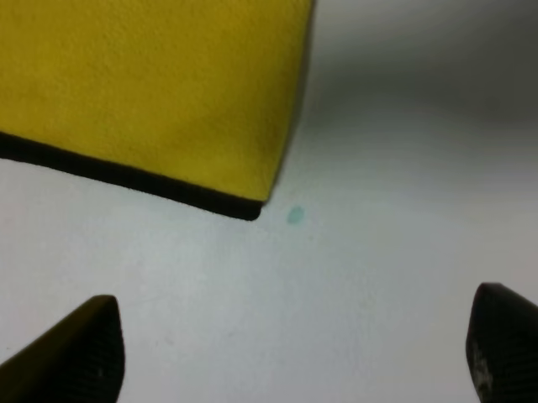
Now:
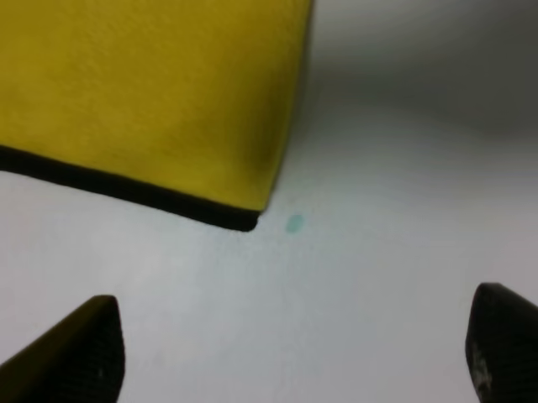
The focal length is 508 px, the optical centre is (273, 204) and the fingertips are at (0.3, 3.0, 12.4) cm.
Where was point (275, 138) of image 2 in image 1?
[279, 134]
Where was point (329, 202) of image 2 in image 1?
[328, 195]
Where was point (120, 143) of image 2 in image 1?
[135, 139]
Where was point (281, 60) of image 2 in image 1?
[283, 61]
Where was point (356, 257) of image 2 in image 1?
[354, 248]
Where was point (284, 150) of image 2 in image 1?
[286, 145]
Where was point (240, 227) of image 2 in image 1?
[245, 217]
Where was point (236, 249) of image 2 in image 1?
[240, 239]
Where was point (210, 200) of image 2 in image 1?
[217, 190]
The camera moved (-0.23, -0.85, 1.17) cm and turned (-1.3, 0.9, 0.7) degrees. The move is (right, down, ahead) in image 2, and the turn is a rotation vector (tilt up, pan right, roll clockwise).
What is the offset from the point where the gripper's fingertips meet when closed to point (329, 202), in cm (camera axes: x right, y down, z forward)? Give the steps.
In image 1: (328, 195)
Lens distortion: small
Corrected for the turn = (328, 195) rotated by (1.3, -0.9, -0.7) degrees = (320, 183)
Disparity in y = 183 - 202 = -19 px
Pixels from centre = 183 - 204 = -21 px
Depth = (focal length · move down - pixels from centre · move ahead) / disparity = (508 · (-0.85) - (-21) · 1.17) / (-19) = (-431.8 - (-24.57)) / (-19) = -407.23 / (-19) = 21.4 cm
Right of the camera = (x - centre x) · depth / focal length = (329 - 273) · 21.4 / 508 = 2.4 cm
Down from the camera = (y - centre y) · depth / focal length = (202 - 204) · 21.4 / 508 = -0.1 cm
Offset = (right, down, depth) - fingertips = (2.4, -0.1, 21.4) - (0.3, 3.0, 12.4) = (2.1, -3.1, 9.0) cm
Between the fingers? no
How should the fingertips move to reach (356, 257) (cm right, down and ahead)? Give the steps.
In image 1: (354, 248)
Lens distortion: small
Corrected for the turn = (354, 248) rotated by (1.3, -0.9, -0.7) degrees = (346, 235)
Disparity in y = 235 - 257 = -22 px
Pixels from centre = 235 - 204 = 31 px
Depth = (focal length · move down - pixels from centre · move ahead) / disparity = (508 · (-0.85) - 31 · 1.17) / (-22) = (-431.8 - 36.27) / (-22) = -468.07 / (-22) = 21.3 cm
Right of the camera = (x - centre x) · depth / focal length = (356 - 273) · 21.3 / 508 = 3.5 cm
Down from the camera = (y - centre y) · depth / focal length = (257 - 204) · 21.3 / 508 = 2.2 cm
Offset = (right, down, depth) - fingertips = (3.5, 2.2, 21.3) - (0.3, 3.0, 12.4) = (3.2, -0.8, 8.9) cm
Between the fingers? no
